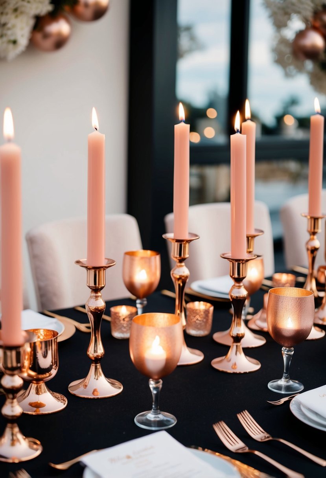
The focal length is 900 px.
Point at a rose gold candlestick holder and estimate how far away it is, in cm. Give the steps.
Pixel: (95, 343)
Edge pixels: (95, 267), (95, 397)
Size in pixels = 397 - 267 = 130 px
True size ~ 18.8 cm
Distance = focal length * true size / size in pixels = 900 * 18.8 / 130 = 130.2 cm
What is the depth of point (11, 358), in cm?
107.1
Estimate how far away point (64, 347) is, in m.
1.498
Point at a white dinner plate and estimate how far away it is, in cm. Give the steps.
Pixel: (40, 321)
Edge pixels: (21, 317), (64, 328)
Size in pixels = sqrt((64 - 21)**2 + (328 - 317)**2) = 44 px
True size ~ 7.7 cm
Distance = focal length * true size / size in pixels = 900 * 7.7 / 44 = 157.5 cm
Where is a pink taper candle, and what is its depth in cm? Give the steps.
Pixel: (95, 197)
Edge pixels: (94, 108), (95, 264)
Size in pixels = sqrt((95 - 94)**2 + (264 - 108)**2) = 156 px
True size ~ 21.9 cm
Distance = focal length * true size / size in pixels = 900 * 21.9 / 156 = 126.3 cm
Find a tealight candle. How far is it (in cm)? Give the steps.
Pixel: (155, 357)
Edge pixels: (154, 374), (157, 335)
Size in pixels = sqrt((157 - 154)**2 + (374 - 335)**2) = 39 px
True size ~ 5.1 cm
Distance = focal length * true size / size in pixels = 900 * 5.1 / 39 = 117.7 cm
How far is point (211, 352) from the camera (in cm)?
148.6
